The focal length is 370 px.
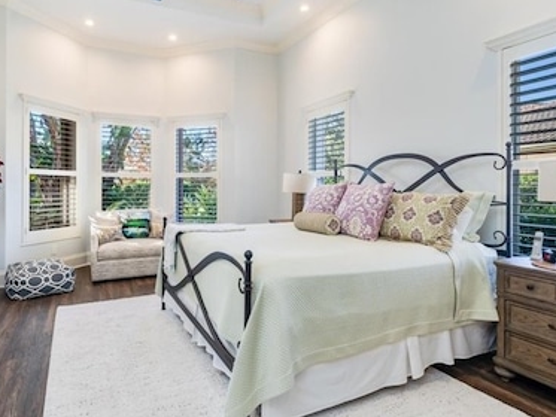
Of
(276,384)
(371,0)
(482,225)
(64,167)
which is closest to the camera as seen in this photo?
(276,384)

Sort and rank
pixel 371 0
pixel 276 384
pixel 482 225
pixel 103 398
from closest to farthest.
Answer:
pixel 276 384
pixel 103 398
pixel 482 225
pixel 371 0

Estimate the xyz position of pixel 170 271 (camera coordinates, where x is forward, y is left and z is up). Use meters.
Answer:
(3.21, 0.96, -0.55)

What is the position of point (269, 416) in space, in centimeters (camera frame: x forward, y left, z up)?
(186, 6, -100)

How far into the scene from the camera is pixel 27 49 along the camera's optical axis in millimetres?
4218

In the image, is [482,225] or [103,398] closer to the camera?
[103,398]

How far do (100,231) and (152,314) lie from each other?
1874mm

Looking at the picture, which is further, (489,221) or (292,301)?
(489,221)

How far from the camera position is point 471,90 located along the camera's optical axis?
10.3ft

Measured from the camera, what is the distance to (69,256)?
5030 mm

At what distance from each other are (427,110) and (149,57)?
4.35m

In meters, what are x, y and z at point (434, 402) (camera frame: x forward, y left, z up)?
(2.21, -0.85, -1.07)

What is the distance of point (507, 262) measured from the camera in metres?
2.46

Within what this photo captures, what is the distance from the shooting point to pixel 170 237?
3133 millimetres

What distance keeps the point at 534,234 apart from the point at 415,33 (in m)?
2.06

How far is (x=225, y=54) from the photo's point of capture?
5.47 m

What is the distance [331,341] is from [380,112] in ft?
8.98

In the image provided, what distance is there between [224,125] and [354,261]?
397 centimetres

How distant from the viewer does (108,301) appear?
374 cm

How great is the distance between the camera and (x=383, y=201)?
3025mm

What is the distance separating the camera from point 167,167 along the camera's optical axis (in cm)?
586

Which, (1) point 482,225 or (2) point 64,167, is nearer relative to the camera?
(1) point 482,225

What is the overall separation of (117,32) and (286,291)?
491 cm
